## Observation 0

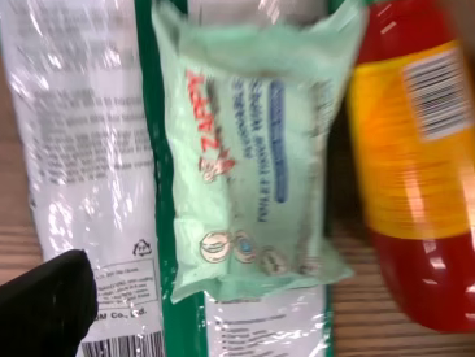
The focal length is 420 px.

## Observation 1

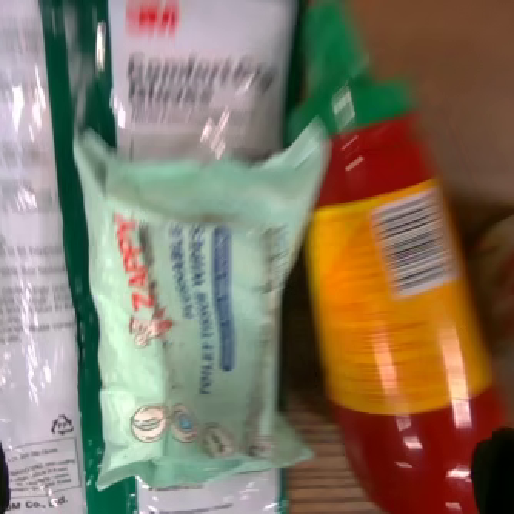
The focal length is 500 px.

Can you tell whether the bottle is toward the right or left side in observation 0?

Right

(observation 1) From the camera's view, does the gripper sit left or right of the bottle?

Left

